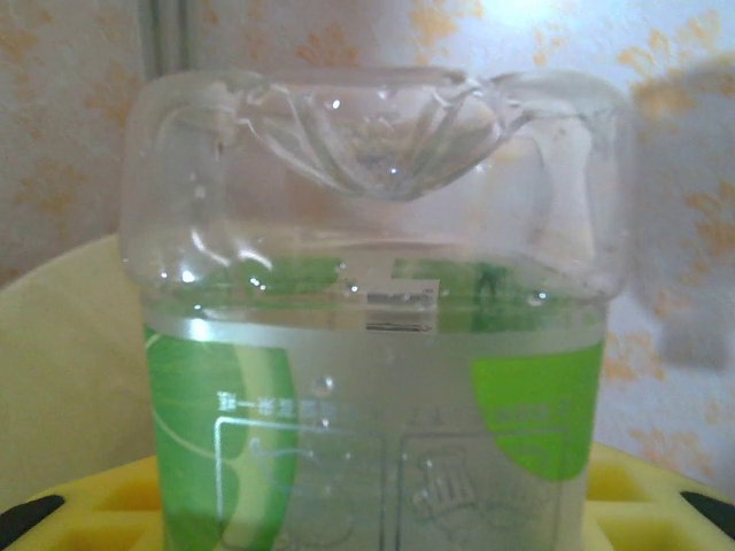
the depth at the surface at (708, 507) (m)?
0.058 metres
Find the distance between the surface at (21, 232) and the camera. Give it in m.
0.357 metres
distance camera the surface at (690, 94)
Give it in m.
0.242 metres
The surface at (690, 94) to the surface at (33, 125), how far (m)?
0.429 metres
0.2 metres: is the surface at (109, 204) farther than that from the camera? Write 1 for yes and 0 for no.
1
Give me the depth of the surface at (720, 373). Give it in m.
0.305 metres
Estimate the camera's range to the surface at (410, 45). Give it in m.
0.302 metres
